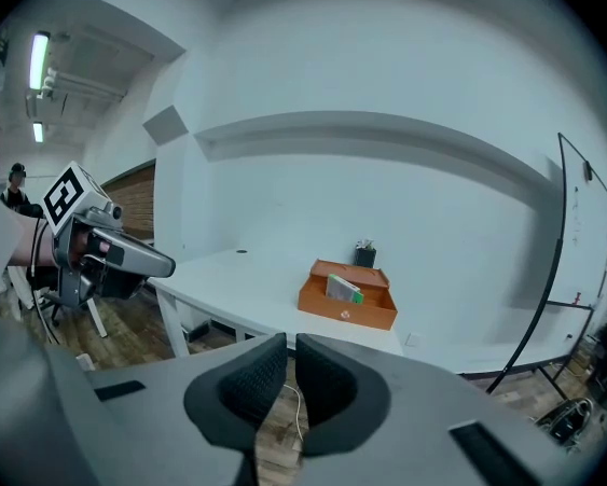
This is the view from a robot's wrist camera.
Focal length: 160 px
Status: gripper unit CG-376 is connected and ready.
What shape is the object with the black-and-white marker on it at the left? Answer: It is shaped like a cube.
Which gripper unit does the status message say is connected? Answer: The connected gripper unit is CG-376.
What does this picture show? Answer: A fisheye view past dark gripper fingers shows a white table with an open orange box and a dark holder on it, while a hand-held device with a marker cube is at the left.
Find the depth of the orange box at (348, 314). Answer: 0.424 meters.
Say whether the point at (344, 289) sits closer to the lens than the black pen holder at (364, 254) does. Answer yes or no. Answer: Yes.
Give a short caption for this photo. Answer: Gripper view of a white table
